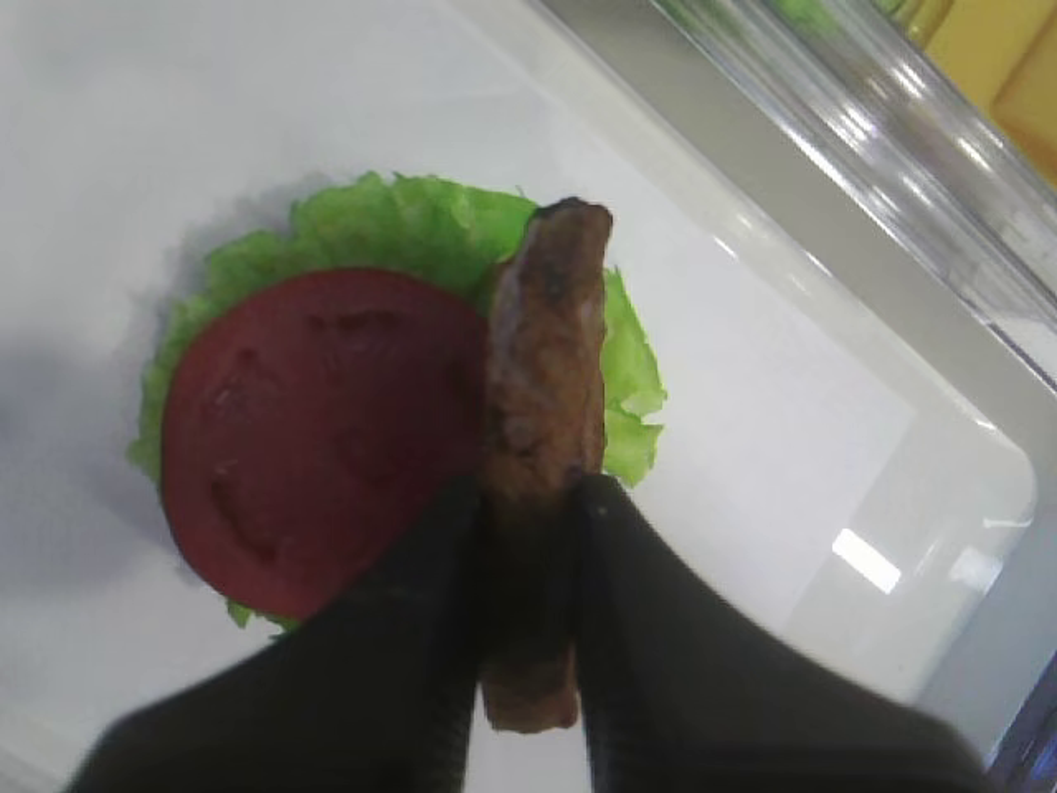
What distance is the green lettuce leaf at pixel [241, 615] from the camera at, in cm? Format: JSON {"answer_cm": 18.3}
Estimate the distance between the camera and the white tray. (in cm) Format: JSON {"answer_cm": 24.5}
